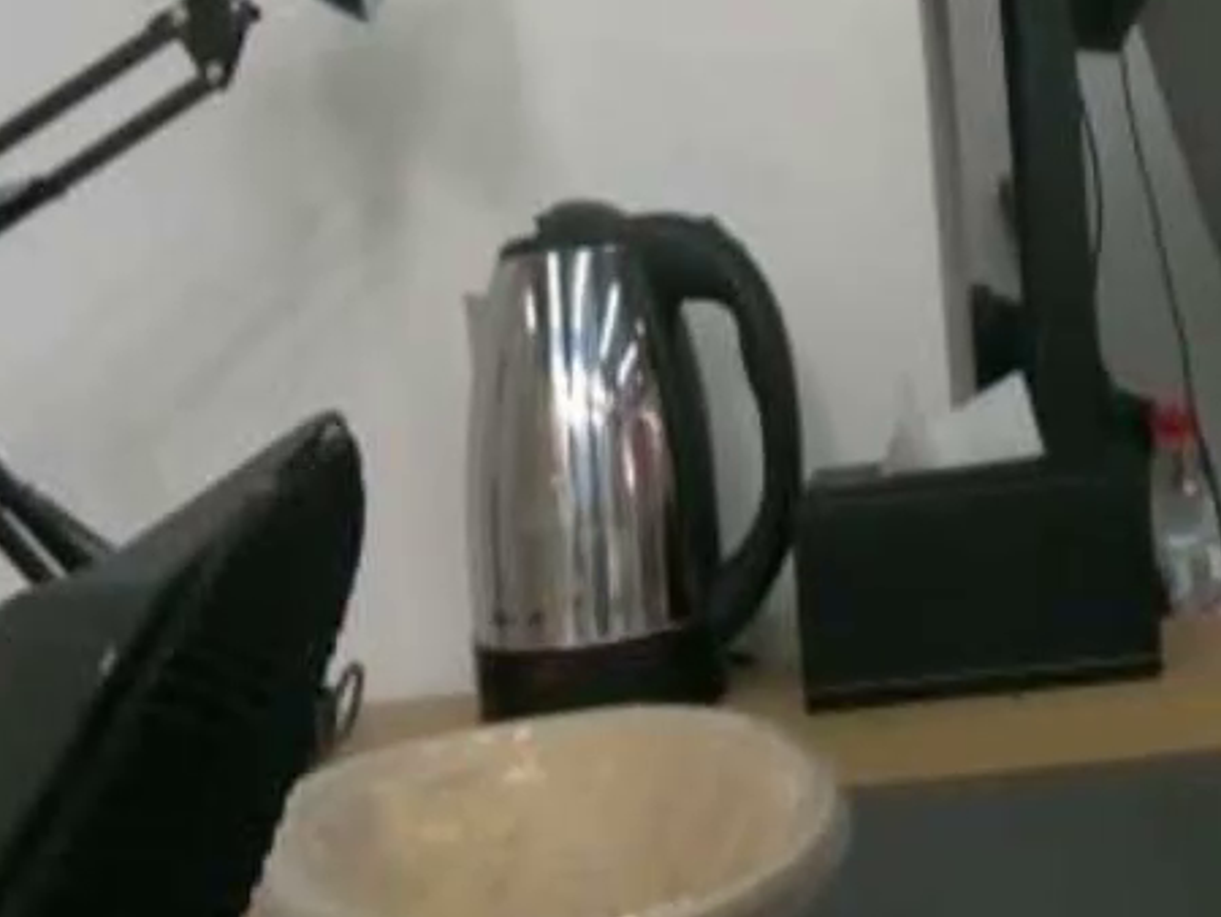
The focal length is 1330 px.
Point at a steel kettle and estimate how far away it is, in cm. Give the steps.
Pixel: (617, 595)
Edges: (470, 461), (799, 461)
Span in the image = 799 - 470 = 329 px
True span: about 19.5 cm
Distance = focal length * true span / span in the image = 1330 * 19.5 / 329 = 78.8 cm
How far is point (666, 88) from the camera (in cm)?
91.3
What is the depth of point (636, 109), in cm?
91.7
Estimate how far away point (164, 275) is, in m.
0.97
